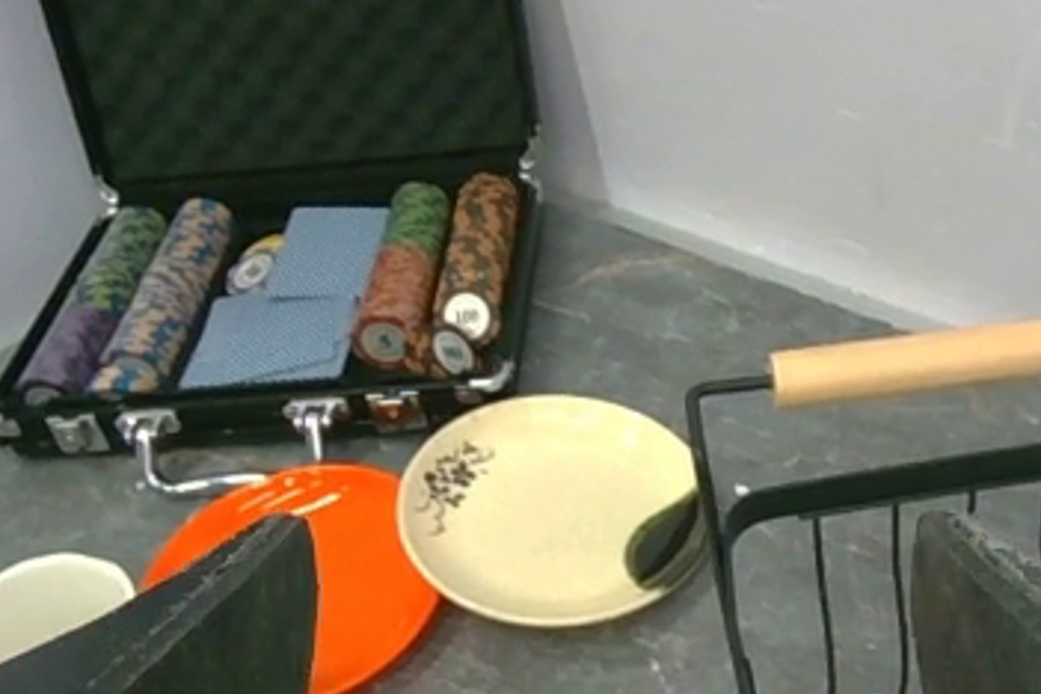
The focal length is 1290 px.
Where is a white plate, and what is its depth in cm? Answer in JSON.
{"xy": [532, 490], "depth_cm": 64.2}
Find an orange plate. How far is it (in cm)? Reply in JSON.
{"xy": [375, 594], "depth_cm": 60.6}
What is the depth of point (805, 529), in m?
0.62
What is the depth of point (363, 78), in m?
0.81
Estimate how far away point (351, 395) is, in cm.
67.4
